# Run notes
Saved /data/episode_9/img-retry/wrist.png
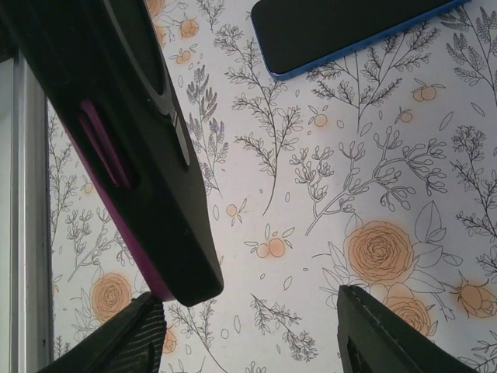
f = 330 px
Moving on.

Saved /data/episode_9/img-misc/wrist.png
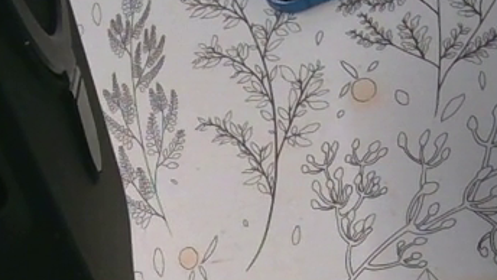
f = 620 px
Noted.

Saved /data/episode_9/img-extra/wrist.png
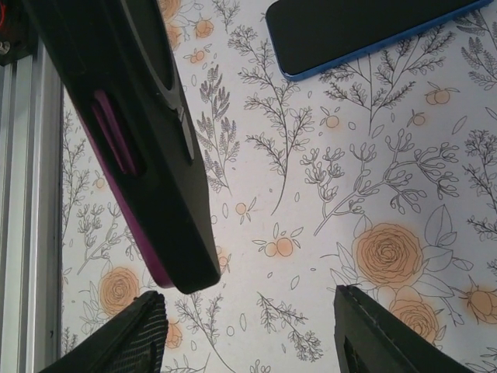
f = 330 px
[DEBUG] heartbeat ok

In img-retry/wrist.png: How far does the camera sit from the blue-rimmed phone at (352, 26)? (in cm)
23.0
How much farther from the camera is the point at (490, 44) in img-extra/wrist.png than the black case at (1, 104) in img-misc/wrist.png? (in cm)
15.0
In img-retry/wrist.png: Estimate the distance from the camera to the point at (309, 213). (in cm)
22.4
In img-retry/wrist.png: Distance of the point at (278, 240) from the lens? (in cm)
22.8
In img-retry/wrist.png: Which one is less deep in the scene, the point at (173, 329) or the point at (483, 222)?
point at (483, 222)
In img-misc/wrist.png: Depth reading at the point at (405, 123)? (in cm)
22.8
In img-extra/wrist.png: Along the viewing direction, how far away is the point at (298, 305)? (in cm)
21.6
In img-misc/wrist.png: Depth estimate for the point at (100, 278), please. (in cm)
7.6
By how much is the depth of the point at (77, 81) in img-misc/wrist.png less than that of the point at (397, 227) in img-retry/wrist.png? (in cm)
10.3
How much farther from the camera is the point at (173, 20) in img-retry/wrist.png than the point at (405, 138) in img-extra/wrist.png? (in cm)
7.8
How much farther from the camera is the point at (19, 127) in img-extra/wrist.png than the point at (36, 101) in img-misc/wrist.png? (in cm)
26.7
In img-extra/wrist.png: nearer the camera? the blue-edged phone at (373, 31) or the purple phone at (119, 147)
purple phone
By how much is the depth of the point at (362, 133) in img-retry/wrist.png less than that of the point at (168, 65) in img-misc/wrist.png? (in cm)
3.9
